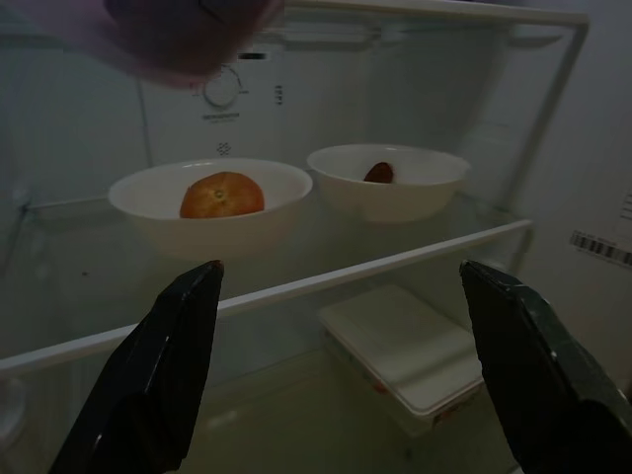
Q: At what distance from the camera does the orange fruit seen at (222, 194) appear?
Options: 10.9 inches | 5.0 inches
A: 10.9 inches
Q: At what distance from the camera does pixel (363, 196) appear?
Options: 4.7 inches | 13.3 inches | 22.6 inches | 7.9 inches
A: 13.3 inches
Q: Would pixel (449, 329) be more than 10 inches from the camera in this shot?
Options: No | Yes
A: Yes
Q: Find the distance between pixel (451, 330) and the camera.
Options: 10.6 inches | 72.1 inches | 38.0 inches | 20.1 inches
A: 20.1 inches
Q: Please report the distance between the lens and pixel (284, 355).
Options: 9.9 inches | 21.5 inches
A: 21.5 inches
